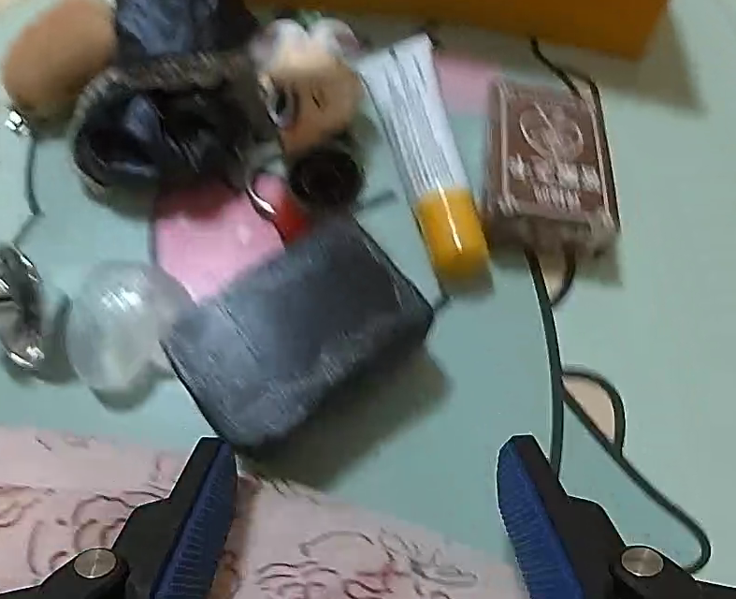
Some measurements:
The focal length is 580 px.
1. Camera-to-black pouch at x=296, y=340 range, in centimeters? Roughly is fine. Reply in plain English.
Close to 13 centimeters.
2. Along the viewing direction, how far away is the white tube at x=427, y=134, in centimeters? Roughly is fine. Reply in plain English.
I'd say 17 centimeters.
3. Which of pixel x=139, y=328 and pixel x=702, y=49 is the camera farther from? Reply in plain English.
My answer is pixel x=702, y=49.
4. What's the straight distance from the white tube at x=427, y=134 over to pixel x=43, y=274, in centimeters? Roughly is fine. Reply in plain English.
Around 13 centimeters.
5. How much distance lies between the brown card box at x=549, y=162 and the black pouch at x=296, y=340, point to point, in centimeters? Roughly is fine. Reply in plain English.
My estimate is 9 centimeters.
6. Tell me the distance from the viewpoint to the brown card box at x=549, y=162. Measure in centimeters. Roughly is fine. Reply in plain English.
Its depth is about 16 centimeters.
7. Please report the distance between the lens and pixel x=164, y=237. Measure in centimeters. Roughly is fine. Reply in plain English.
17 centimeters or so.
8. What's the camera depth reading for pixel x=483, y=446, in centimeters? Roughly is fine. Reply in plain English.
Depth: 15 centimeters.
